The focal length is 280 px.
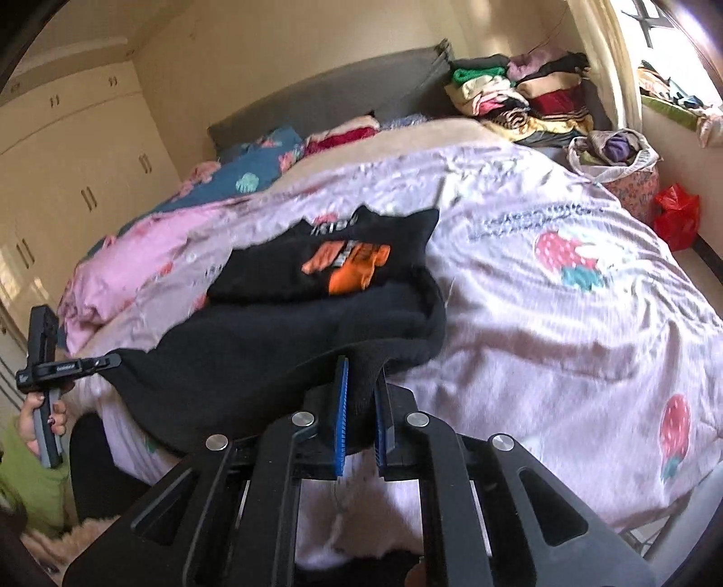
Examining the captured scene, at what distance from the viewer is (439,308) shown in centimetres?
25.6

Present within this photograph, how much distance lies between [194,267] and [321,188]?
16.67 inches

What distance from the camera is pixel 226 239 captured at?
0.702m

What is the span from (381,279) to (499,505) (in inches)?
11.38

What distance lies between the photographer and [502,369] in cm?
19.1

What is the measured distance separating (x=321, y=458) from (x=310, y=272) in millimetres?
336

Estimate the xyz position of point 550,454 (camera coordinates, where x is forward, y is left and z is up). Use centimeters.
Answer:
(13.0, -12.8, -10.6)

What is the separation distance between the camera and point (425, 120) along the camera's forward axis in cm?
157.5

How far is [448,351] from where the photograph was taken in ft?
0.730

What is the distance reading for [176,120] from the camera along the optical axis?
197.8cm

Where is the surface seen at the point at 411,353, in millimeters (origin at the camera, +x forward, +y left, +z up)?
(192, -37, -41)

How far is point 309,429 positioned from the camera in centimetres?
7.1

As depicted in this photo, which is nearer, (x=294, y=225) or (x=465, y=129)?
(x=294, y=225)

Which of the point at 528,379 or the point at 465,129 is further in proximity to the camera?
the point at 465,129

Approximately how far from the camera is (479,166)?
22.75 inches

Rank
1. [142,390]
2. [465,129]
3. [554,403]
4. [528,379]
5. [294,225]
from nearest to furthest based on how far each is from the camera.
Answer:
[554,403], [528,379], [142,390], [294,225], [465,129]

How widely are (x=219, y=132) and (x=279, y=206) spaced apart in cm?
201.8
